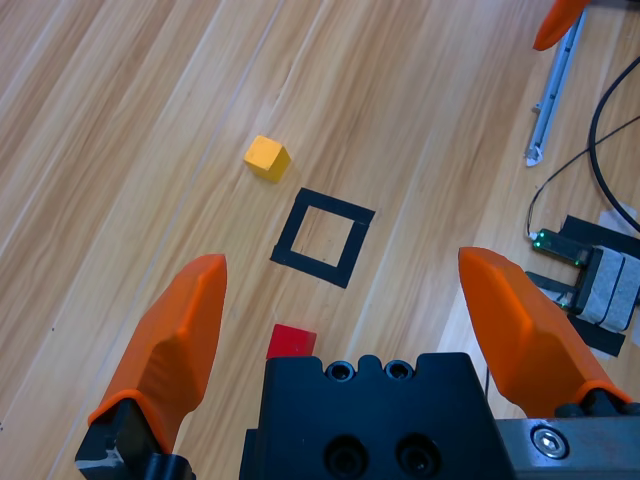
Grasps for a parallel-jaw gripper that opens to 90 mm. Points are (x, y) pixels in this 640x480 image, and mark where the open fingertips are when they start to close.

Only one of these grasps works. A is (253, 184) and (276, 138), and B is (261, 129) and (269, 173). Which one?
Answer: A

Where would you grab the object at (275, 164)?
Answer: [[257, 193], [286, 135]]

